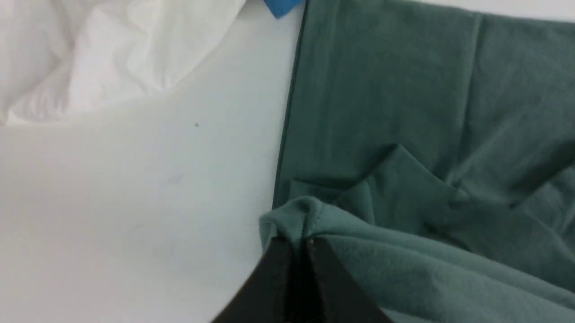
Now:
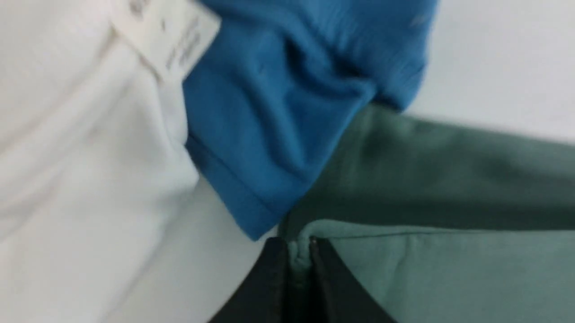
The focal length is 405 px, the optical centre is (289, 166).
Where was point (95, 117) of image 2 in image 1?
out of view
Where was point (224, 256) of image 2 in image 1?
[264, 42]
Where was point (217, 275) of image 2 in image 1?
[259, 52]
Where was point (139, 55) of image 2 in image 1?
out of view
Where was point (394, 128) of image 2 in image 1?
out of view
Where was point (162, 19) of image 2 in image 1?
out of view
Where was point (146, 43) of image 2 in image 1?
out of view
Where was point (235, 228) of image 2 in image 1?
[270, 27]
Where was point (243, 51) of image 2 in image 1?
out of view
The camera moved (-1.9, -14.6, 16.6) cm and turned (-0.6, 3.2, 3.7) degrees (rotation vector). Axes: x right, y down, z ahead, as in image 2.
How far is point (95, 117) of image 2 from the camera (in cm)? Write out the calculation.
Match in image 1: out of view, so can't triangulate
Estimated depth ≈ 11.8 cm
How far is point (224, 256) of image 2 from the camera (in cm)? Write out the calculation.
Match in image 1: (264, 42)
Lens distortion: small
Corrected for the turn = (264, 42) rotated by (0.6, -3.2, -3.7) degrees = (233, 39)
Shift in y = 39 - 256 = -217 px
Pixels from centre = 39 - 166 = -127 px
Depth = (focal length · move down - pixels from centre · move ahead) / shift = (405 · (-14.6) - (-127) · 16.6) / (-217) = (-5913 - (-2108.2)) / (-217) = -3804.8 / (-217) = 17.5 cm
